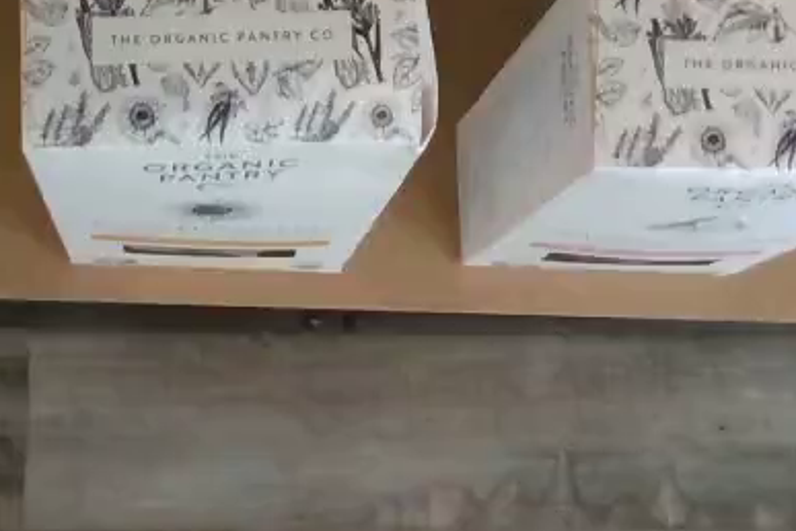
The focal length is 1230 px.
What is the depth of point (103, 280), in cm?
54.1
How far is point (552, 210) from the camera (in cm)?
43.1
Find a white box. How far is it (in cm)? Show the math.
Pixel: (231, 110)
Opposite edges: (23, 102), (434, 115)
Size in the image = √((434 - 23)² + (115 - 102)²) = 411 px
Actual size ≈ 12.3 cm
Depth = focal length · actual size / size in the image = 1230 · 12.3 / 411 = 36.8 cm
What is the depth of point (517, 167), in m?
0.46
